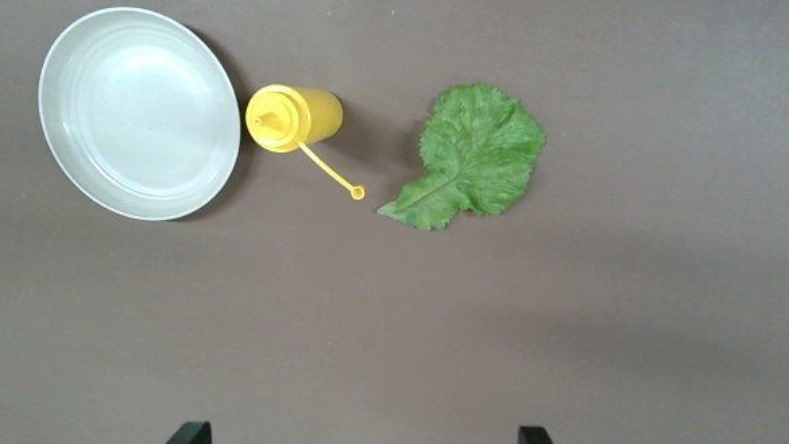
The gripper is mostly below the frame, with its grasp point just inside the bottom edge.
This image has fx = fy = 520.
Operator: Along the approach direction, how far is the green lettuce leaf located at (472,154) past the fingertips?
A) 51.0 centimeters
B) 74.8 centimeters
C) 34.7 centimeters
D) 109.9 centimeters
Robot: C)
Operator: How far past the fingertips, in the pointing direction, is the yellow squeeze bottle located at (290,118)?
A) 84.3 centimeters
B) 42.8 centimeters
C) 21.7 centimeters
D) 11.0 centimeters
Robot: C)
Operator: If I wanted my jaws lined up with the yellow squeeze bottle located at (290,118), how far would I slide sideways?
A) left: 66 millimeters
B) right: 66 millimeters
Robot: A)
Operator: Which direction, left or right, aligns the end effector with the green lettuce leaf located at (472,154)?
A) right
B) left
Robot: A)
